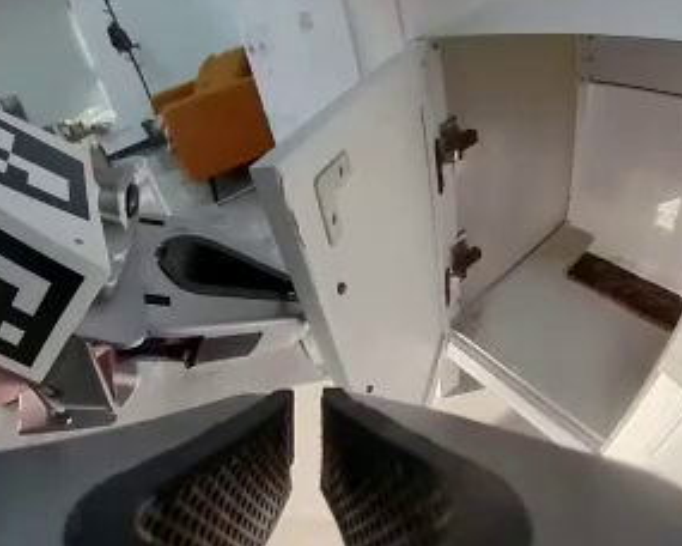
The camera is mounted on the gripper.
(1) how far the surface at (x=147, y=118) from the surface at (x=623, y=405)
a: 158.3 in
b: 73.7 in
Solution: a
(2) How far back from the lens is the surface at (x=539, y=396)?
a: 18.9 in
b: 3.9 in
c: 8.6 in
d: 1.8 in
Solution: a
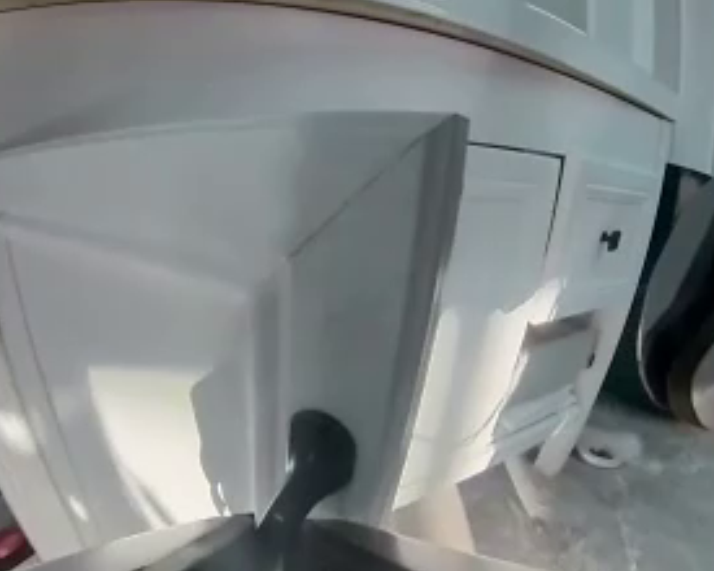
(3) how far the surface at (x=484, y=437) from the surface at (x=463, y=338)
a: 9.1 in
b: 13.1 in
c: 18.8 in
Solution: a
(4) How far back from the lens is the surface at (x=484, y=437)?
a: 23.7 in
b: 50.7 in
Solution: a
